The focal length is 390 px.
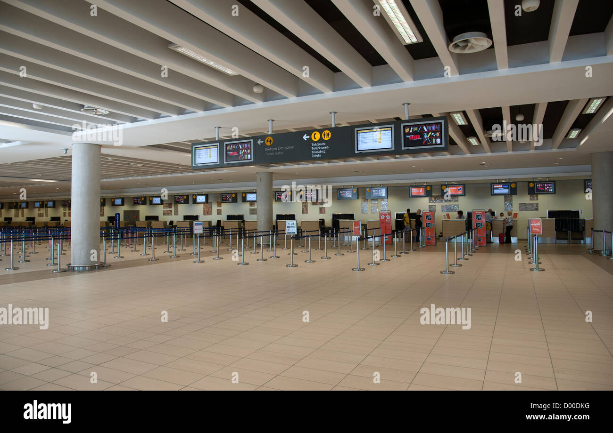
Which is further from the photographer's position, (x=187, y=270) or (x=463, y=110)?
(x=187, y=270)

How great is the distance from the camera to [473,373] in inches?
147

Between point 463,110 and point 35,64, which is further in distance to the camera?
point 463,110

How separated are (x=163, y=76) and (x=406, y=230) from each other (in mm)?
11068

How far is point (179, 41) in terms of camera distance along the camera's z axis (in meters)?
5.06

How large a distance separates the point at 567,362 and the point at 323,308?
11.5 ft

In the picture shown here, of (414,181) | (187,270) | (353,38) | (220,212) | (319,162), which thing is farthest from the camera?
(220,212)

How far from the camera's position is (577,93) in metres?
6.82

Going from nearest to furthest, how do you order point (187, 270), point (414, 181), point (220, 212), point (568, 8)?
point (568, 8)
point (187, 270)
point (414, 181)
point (220, 212)

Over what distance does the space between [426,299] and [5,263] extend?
1418 centimetres

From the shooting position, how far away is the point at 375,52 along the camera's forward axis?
21.0ft

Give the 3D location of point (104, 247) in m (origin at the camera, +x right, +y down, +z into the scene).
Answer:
(-6.20, 0.95, 12.12)

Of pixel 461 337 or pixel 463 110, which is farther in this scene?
pixel 463 110

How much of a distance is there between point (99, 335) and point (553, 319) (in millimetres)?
6320

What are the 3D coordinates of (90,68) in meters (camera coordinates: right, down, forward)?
(-3.45, -2.38, 6.32)

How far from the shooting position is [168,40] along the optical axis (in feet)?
18.4

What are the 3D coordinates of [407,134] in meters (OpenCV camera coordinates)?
(1.88, -1.54, 7.38)

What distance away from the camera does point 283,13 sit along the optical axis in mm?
4344

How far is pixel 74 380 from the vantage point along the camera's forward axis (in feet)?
12.3

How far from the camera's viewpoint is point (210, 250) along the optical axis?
17.7 metres

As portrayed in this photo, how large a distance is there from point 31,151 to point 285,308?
1110 cm

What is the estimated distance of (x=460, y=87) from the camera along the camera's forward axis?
21.5 feet

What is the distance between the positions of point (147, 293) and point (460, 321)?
596 cm
